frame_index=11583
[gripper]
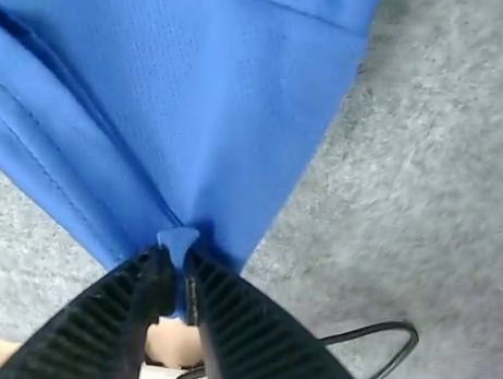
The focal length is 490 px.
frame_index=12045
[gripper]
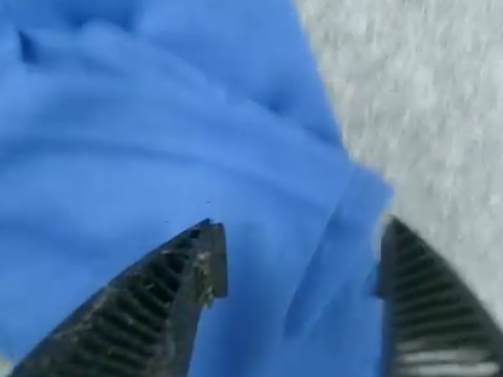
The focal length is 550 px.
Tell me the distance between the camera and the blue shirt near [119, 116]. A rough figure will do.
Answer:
6 inches
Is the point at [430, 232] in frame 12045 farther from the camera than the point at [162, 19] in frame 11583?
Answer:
yes
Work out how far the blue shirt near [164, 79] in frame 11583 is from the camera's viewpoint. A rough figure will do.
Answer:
6 inches
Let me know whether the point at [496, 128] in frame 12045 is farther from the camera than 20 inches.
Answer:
no
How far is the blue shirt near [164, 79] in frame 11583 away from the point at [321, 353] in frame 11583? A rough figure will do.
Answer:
4 inches
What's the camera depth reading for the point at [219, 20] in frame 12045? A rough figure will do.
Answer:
6 inches
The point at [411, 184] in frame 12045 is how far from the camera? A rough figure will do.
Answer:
8 inches
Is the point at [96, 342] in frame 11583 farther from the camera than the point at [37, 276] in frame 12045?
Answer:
no
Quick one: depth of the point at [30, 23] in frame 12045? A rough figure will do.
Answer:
5 inches
